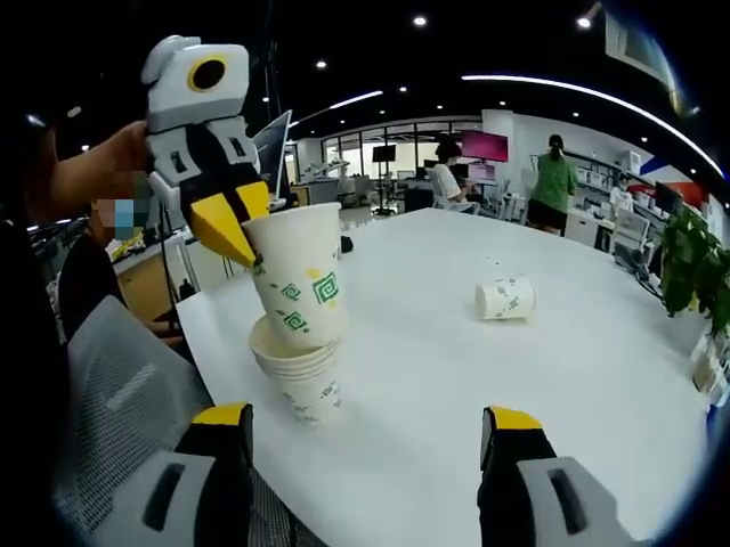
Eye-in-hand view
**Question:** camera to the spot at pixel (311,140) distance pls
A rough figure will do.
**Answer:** about 518 cm

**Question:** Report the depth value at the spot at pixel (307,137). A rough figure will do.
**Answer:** about 510 cm

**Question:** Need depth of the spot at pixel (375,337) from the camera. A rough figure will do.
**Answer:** about 32 cm

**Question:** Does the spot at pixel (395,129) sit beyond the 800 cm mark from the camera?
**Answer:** no

